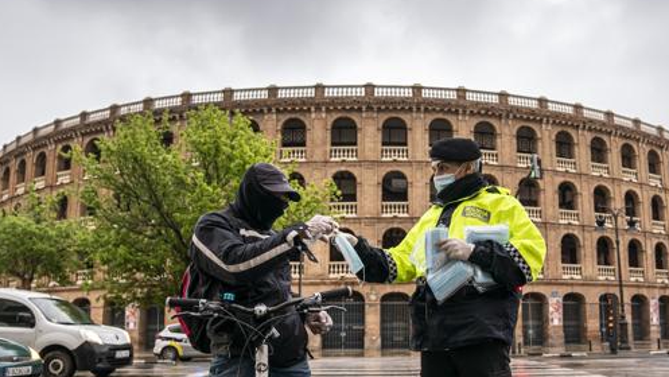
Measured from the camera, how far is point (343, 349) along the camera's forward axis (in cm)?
2962

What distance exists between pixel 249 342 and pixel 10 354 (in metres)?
7.43

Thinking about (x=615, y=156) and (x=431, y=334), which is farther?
(x=615, y=156)

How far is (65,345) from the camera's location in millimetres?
12594

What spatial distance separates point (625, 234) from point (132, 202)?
25.8 meters

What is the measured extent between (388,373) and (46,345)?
282 inches

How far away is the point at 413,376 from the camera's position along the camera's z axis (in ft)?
44.1

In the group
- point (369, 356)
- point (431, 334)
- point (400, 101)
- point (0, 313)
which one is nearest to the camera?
point (431, 334)

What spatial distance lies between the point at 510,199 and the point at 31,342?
1205cm

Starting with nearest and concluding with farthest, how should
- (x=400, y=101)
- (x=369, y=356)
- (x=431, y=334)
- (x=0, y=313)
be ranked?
1. (x=431, y=334)
2. (x=0, y=313)
3. (x=369, y=356)
4. (x=400, y=101)

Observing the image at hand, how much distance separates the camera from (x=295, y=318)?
127 inches

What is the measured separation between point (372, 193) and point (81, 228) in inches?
525

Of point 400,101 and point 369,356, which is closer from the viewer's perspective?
point 369,356

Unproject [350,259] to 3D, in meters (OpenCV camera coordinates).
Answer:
(0.09, 0.38, 3.36)

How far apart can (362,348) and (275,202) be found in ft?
90.7

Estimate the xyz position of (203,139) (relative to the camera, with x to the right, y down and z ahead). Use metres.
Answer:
(-4.34, -1.64, 21.26)

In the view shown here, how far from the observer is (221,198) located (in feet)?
66.8

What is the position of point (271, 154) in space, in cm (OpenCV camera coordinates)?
(-226, -123, 2278)

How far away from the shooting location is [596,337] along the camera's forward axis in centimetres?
3153

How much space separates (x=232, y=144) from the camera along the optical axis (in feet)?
70.7

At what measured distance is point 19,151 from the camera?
131 ft

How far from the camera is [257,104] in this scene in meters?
32.5
